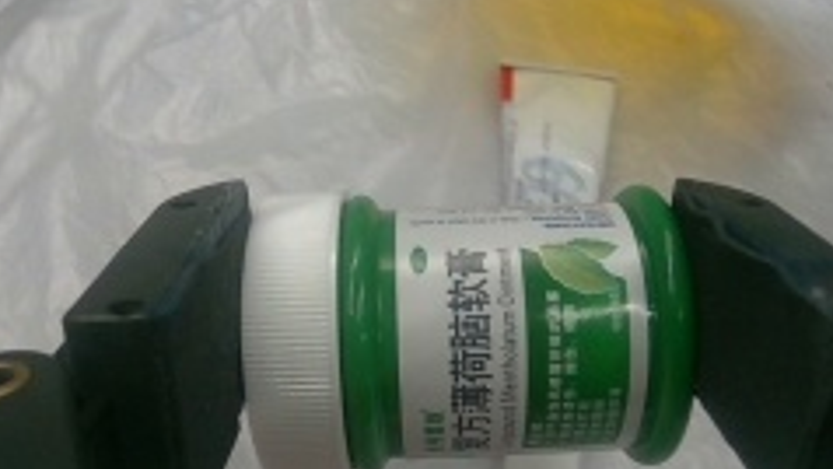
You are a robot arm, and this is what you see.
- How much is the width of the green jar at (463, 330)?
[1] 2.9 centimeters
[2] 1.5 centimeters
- 1
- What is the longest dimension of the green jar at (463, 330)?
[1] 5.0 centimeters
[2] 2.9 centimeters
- 1
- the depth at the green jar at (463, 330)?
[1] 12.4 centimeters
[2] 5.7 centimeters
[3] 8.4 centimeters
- 3
